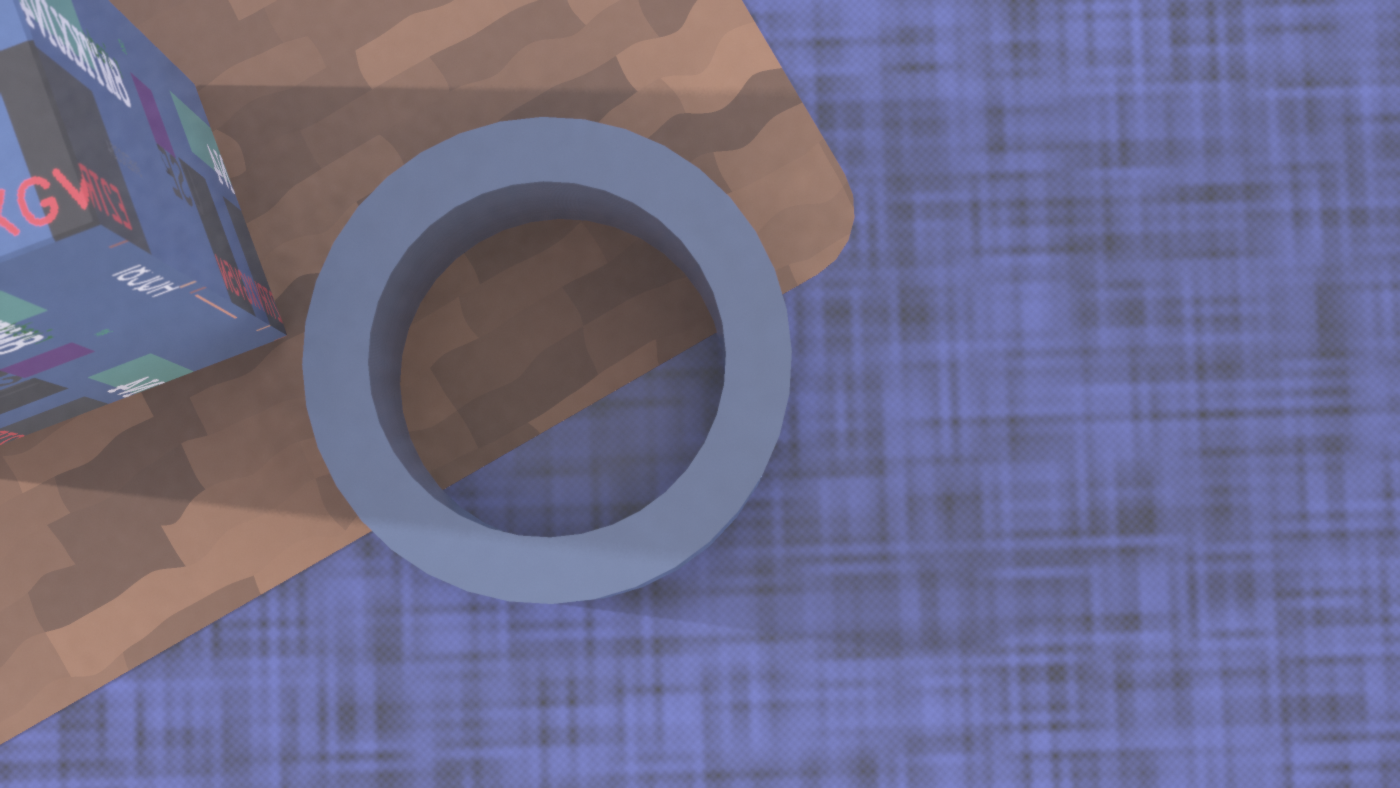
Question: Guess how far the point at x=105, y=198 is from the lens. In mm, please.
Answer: 368mm.

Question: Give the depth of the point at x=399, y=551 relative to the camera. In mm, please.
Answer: Roughly 461mm from the viewpoint.

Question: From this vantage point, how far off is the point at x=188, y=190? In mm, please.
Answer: About 453mm.

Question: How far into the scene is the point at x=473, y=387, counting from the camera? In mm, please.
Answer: It's 512mm away.

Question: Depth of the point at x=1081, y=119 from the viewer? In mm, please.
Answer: The depth is 518mm.

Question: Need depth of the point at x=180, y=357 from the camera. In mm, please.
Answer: The depth is 490mm.

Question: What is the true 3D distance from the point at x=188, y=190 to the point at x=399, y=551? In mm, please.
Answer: Straight line: 87mm.

